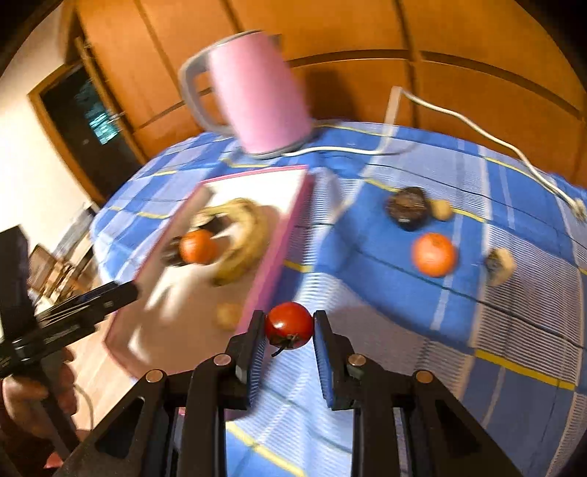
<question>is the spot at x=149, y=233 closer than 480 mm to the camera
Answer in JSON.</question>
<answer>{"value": true}</answer>
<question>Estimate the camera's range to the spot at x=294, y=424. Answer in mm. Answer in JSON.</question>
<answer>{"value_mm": 120}</answer>
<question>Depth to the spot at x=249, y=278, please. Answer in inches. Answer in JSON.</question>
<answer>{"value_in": 8.6}</answer>
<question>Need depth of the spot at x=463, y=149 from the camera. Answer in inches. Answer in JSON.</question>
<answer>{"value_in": 10.9}</answer>
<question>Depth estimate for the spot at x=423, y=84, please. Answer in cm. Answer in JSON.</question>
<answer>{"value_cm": 29.3}</answer>
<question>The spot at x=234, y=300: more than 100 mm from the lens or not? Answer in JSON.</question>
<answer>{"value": true}</answer>
